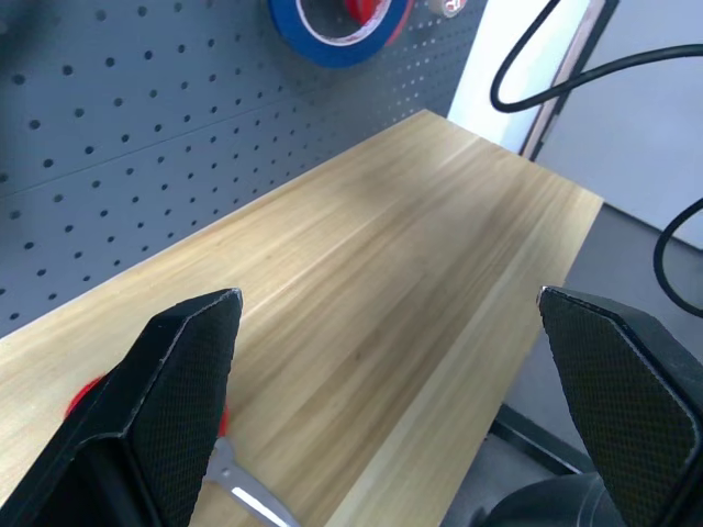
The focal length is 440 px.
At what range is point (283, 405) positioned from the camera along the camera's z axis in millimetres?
291

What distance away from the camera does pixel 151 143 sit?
313mm

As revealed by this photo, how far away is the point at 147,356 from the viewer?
0.068 metres

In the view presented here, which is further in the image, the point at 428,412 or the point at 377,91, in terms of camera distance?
the point at 377,91

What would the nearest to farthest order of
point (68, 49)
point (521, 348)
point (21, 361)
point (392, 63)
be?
1. point (68, 49)
2. point (21, 361)
3. point (521, 348)
4. point (392, 63)

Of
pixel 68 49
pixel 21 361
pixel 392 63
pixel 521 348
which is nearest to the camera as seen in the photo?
pixel 68 49

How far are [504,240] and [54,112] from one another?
1.326ft

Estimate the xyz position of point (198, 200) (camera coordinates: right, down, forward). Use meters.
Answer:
(-0.135, -0.059, 0.391)

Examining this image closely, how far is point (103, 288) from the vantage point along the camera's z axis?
12.78 inches

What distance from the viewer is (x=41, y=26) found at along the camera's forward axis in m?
0.220

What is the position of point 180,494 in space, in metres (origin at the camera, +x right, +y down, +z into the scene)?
(-0.027, 0.037, 0.069)

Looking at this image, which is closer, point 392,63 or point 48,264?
point 48,264

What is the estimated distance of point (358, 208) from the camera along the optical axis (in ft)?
1.482

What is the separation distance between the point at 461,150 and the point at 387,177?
0.490 feet

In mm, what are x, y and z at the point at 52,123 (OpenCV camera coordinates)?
(-172, -83, 249)

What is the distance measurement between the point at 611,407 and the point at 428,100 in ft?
2.150

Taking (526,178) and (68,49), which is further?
(526,178)

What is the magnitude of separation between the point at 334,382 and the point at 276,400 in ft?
0.141

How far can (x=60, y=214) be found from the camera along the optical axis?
0.291 m

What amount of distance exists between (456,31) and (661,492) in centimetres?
67.4

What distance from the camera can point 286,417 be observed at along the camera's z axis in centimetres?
28.5

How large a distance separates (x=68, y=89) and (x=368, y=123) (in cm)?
38.7

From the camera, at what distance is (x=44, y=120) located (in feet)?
0.805
